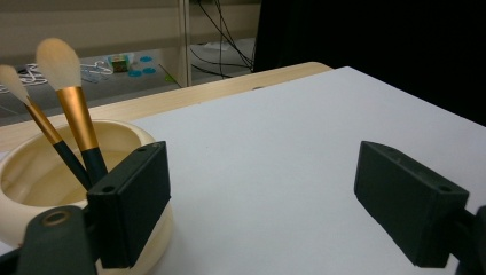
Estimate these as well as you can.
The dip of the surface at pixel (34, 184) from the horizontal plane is 83 deg.
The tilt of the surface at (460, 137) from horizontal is 0 deg.
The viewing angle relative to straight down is 52 deg.
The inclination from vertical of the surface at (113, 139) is 6 deg.
